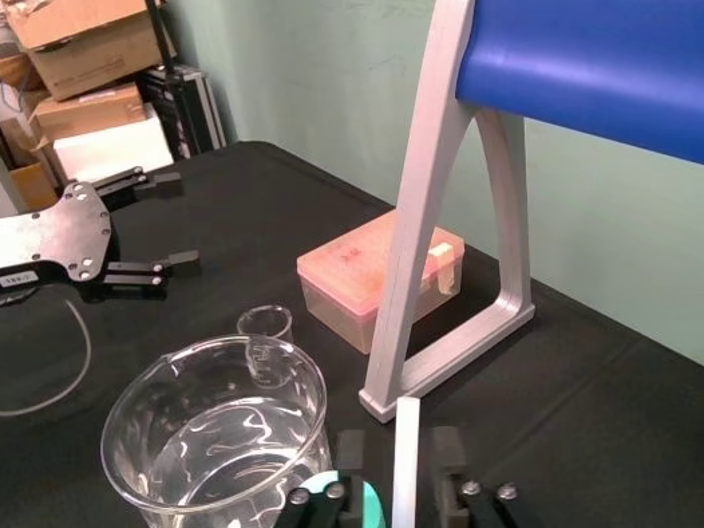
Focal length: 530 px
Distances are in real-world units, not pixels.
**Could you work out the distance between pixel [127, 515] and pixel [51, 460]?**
The distance is about 8.0 cm.

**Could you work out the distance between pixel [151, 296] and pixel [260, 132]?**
The distance is about 122.3 cm.

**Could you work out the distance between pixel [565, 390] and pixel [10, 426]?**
The distance is about 39.7 cm.

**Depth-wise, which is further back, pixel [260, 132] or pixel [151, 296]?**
I think pixel [260, 132].

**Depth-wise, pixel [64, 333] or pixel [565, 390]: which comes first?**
It looks like pixel [565, 390] is nearer.

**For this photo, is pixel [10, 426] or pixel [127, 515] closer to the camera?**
Pixel [127, 515], it seems.

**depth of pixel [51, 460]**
Roughly 35.8 cm from the viewpoint.

